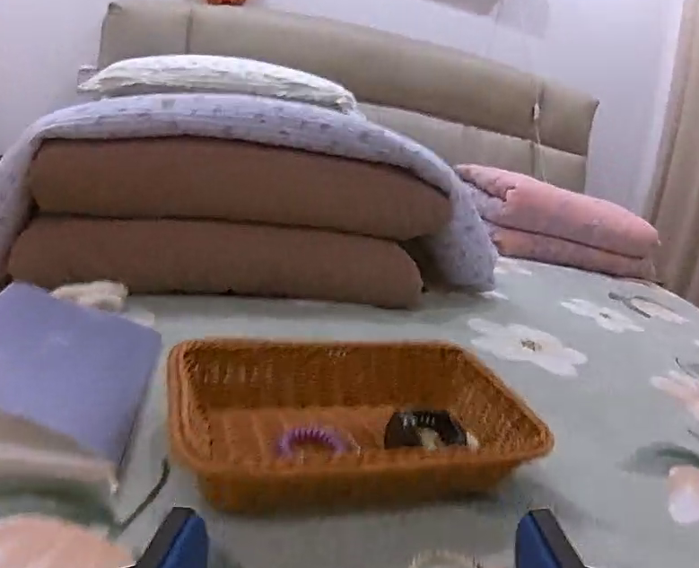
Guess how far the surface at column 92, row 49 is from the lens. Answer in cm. That's 174.3 centimeters.
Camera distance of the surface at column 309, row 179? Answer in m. Approximately 0.787 meters.
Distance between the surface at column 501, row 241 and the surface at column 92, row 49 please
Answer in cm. Roughly 156.3 centimeters in a straight line.
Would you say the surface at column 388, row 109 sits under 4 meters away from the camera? Yes.
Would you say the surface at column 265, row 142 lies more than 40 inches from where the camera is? No.
